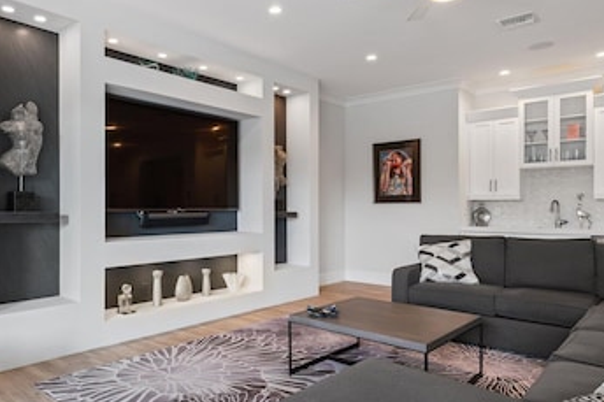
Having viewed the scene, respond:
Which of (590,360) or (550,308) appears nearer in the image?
(590,360)

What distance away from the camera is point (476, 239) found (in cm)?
469

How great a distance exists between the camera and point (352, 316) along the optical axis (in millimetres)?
3156

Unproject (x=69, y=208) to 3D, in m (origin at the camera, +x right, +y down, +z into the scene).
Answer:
(-1.86, 0.06, 3.43)

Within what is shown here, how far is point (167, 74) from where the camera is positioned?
4.13 metres

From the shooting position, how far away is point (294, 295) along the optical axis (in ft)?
18.4

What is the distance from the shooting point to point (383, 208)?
7117mm

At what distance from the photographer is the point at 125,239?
395 cm

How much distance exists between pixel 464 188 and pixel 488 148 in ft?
1.92

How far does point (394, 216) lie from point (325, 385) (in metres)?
5.39

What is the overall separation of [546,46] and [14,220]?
17.6 feet

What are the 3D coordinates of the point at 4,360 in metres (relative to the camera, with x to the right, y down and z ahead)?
(-2.07, 1.11, 2.88)

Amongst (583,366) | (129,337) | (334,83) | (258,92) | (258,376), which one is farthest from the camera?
(334,83)

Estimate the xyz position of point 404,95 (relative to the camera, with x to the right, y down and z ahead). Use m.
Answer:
(1.36, -1.47, 6.97)

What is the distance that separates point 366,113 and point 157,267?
4.18 metres

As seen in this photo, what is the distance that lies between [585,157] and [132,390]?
553cm

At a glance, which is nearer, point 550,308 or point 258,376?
point 258,376

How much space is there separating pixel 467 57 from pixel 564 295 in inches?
113

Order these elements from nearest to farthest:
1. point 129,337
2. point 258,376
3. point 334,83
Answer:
point 258,376 → point 129,337 → point 334,83

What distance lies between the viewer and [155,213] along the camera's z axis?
4323 mm

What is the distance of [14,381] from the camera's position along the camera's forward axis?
8.93ft

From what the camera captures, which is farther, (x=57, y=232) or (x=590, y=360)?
(x=57, y=232)

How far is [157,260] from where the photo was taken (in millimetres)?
4024
